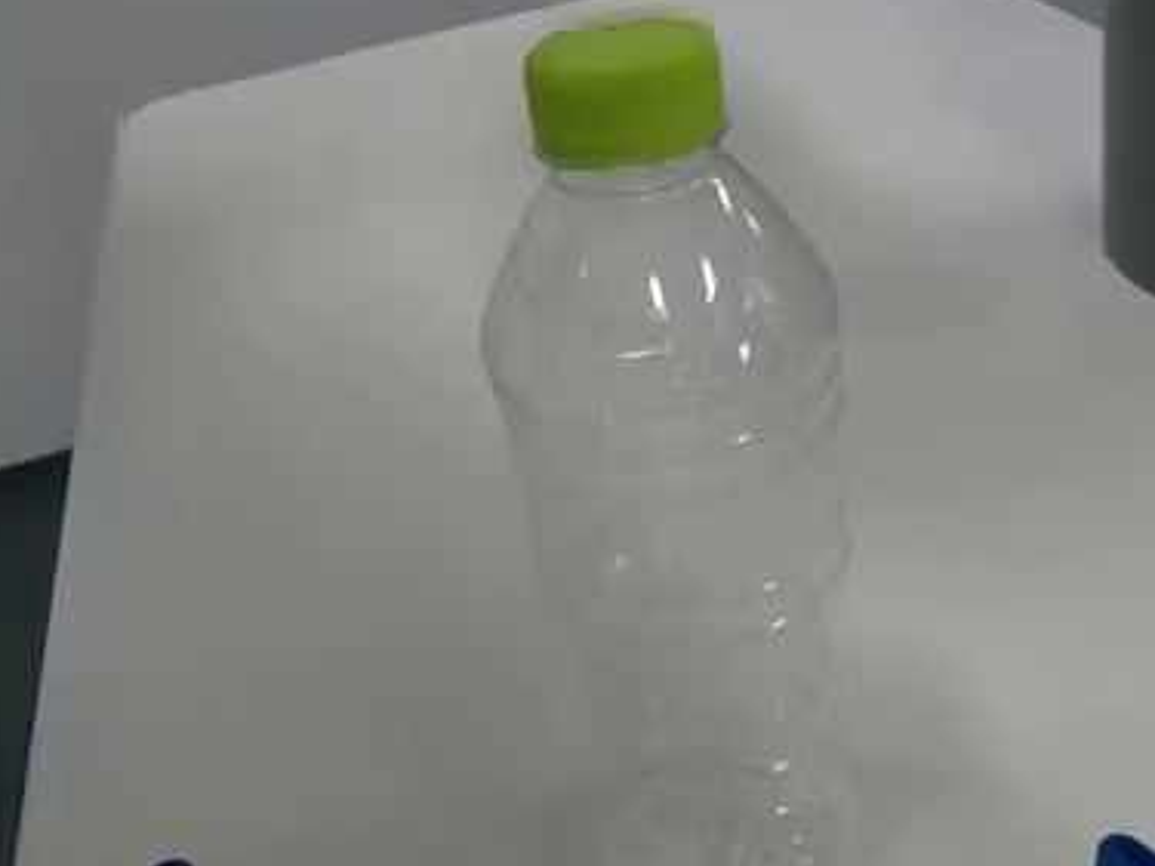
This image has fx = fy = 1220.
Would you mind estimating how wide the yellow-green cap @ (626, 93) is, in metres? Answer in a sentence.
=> Edge to edge, the yellow-green cap @ (626, 93) spans 0.029 m.
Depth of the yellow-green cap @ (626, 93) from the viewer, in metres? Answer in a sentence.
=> Measured from the camera, the yellow-green cap @ (626, 93) is 0.180 m away.
